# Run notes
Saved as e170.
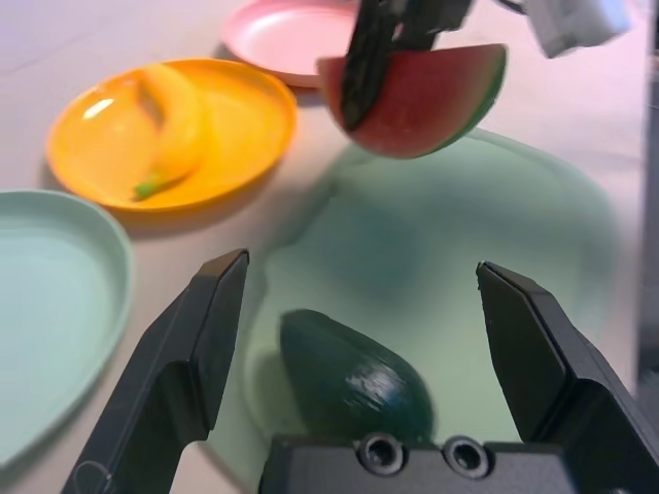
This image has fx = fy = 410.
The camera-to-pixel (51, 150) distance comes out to 0.331 meters.
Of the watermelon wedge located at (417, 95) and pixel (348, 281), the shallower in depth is the watermelon wedge located at (417, 95).
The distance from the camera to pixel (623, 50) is 0.447 meters.
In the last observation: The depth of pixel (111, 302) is 0.262 meters.
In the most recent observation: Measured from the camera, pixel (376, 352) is 0.179 meters away.
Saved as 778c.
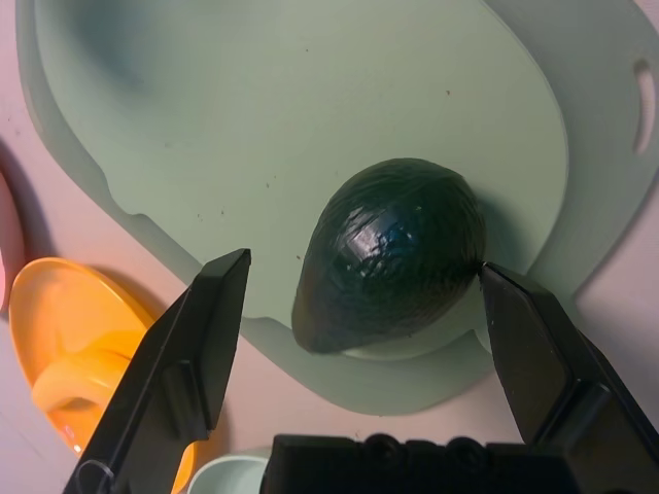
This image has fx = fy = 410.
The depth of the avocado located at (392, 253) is 0.109 meters.
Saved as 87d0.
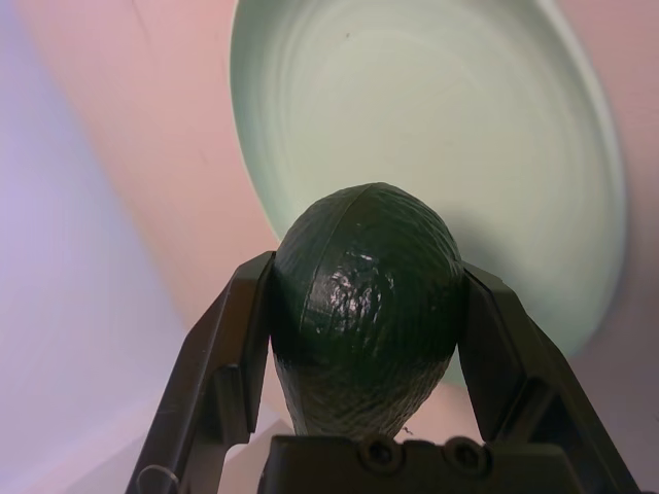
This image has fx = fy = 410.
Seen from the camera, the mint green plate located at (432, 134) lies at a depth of 0.156 meters.
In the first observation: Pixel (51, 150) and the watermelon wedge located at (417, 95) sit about 0.297 meters from each other.
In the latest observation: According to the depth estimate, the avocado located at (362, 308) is 0.095 meters from the camera.
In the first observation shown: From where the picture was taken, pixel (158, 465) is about 0.076 meters away.
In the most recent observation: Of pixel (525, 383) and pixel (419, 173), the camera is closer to pixel (525, 383).
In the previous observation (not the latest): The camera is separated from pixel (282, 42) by 0.176 meters.
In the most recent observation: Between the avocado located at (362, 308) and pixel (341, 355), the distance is 0.013 meters.
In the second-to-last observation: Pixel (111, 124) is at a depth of 0.245 meters.
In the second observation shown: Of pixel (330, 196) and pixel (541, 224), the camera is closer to pixel (541, 224).
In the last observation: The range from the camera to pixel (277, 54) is 0.191 meters.
